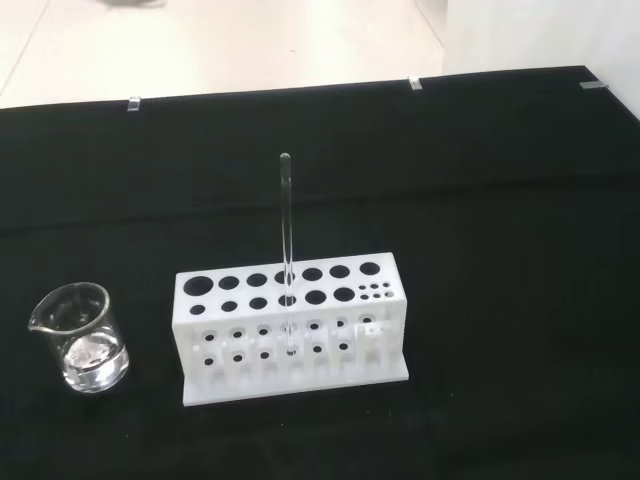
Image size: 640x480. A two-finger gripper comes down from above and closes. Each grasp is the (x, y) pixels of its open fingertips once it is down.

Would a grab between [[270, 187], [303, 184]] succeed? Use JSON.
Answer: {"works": true}

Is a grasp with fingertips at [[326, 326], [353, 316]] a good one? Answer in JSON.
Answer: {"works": false, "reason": "too_narrow"}

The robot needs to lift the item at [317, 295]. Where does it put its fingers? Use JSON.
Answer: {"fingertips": [[267, 178], [301, 199]]}

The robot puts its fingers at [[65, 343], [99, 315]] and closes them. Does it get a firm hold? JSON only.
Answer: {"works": false, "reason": "too_narrow"}

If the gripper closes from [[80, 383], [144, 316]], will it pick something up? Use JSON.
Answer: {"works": false, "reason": "slips"}

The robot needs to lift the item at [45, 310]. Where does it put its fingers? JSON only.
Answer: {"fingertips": [[28, 346], [121, 308]]}

